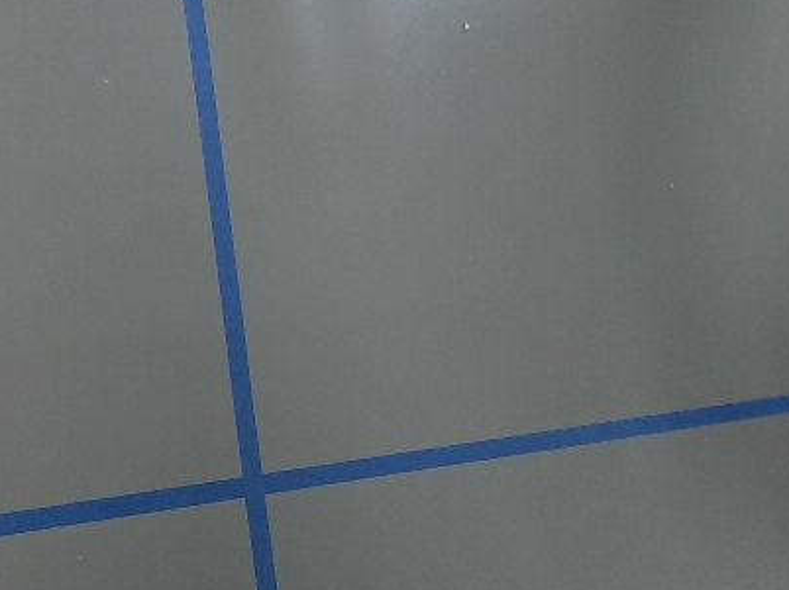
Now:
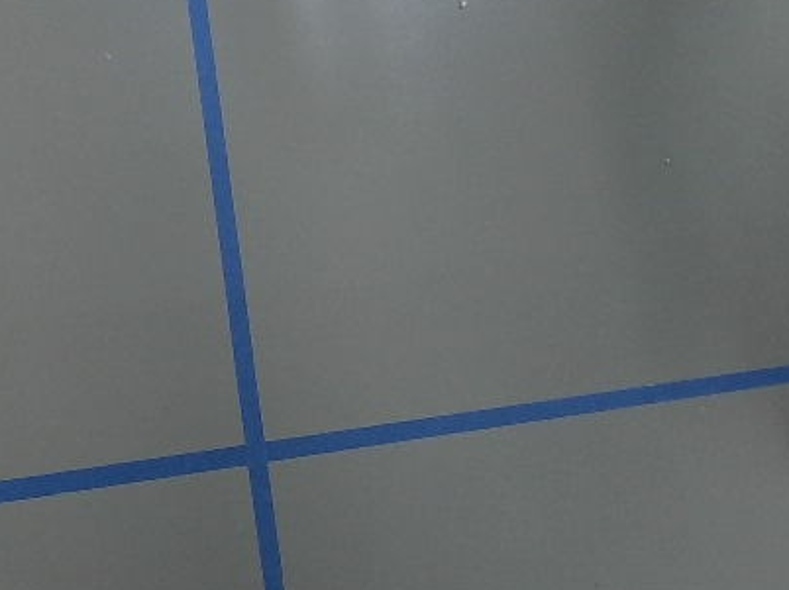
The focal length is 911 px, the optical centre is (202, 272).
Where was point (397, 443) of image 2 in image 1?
[396, 475]
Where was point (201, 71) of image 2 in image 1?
[200, 96]
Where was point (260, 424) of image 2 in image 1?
[257, 456]
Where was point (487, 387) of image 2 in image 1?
[488, 417]
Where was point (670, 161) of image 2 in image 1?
[674, 187]
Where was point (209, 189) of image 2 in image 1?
[207, 216]
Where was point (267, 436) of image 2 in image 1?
[265, 468]
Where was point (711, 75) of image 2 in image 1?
[716, 99]
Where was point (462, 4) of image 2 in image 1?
[465, 28]
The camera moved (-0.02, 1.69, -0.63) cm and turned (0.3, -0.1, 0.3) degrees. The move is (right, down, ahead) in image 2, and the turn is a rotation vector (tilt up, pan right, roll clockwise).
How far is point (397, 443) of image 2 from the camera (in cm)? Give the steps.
Same point in image 1: (396, 475)
Lens distortion: small
With the camera's turn undone = (396, 475) rotated by (-0.3, 0.1, -0.3) degrees = (399, 479)
Disparity in y = 479 - 443 = 36 px
Pixels from centre = 479 - 272 = 207 px
Depth = (focal length · move down - pixels from centre · move ahead) / disparity = (911 · 1.69 - 207 · (-0.63)) / 36 = (1539.59 - (-130.41)) / 36 = 1670 / 36 = 46.4 cm
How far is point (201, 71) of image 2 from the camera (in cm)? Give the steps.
Same point in image 1: (200, 96)
Lens distortion: small
With the camera's turn undone = (200, 96) rotated by (-0.3, 0.1, -0.3) degrees = (201, 101)
Disparity in y = 101 - 71 = 30 px
Pixels from centre = 101 - 272 = -171 px
Depth = (focal length · move down - pixels from centre · move ahead) / disparity = (911 · 1.69 - (-171) · (-0.63)) / 30 = (1539.59 - 107.73) / 30 = 1431.86 / 30 = 47.7 cm
